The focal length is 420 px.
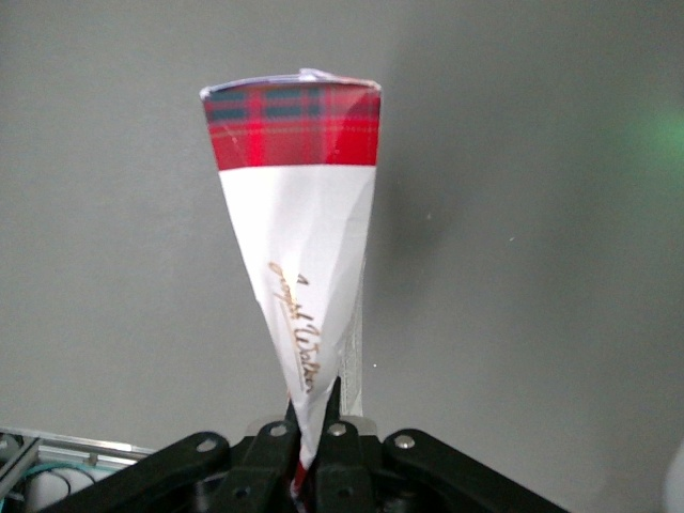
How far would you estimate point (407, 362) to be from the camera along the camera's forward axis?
546mm

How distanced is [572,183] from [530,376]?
0.878ft

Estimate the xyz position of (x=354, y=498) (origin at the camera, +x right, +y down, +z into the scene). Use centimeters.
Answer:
(0.2, 4.7, 8.3)

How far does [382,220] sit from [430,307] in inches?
5.15

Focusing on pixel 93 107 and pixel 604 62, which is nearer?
pixel 93 107

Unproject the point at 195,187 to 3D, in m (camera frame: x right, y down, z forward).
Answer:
(-0.165, -0.082, 0.454)

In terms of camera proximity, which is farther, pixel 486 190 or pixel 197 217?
pixel 486 190

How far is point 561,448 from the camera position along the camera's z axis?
0.615 metres

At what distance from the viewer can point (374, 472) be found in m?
0.106

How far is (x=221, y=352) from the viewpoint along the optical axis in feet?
1.661

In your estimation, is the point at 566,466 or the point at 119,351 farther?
the point at 566,466

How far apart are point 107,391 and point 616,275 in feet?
2.197

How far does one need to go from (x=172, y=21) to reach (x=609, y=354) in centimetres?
68.4

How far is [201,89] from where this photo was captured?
429 mm

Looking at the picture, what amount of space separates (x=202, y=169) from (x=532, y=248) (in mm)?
411

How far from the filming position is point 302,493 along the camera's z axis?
0.117 meters

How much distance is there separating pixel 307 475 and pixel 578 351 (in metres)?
0.571

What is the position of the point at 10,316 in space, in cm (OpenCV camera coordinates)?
(-37.6, 6.1, 46.2)

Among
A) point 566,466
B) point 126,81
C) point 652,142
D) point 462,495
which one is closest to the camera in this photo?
point 462,495

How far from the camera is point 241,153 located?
0.375 ft

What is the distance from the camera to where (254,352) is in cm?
51.2

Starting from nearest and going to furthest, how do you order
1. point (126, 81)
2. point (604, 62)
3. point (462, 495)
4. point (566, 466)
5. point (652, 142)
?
point (462, 495)
point (126, 81)
point (604, 62)
point (652, 142)
point (566, 466)

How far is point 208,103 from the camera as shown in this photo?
115 millimetres
